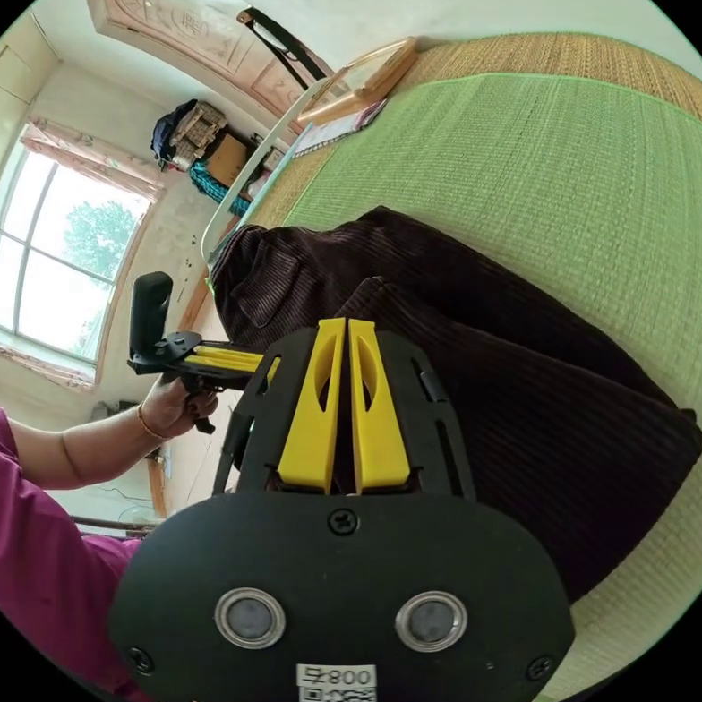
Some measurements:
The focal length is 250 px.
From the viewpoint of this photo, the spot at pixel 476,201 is 12.5 inches away.
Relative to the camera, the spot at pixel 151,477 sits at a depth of 125.1 inches.
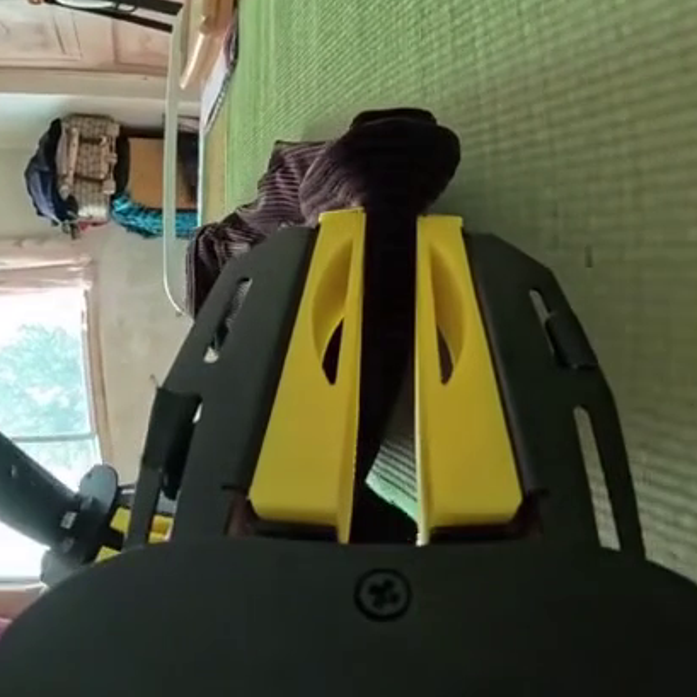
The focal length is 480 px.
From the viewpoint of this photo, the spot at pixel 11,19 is 65.0 inches away.
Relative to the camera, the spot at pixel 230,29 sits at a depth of 40.4 inches.
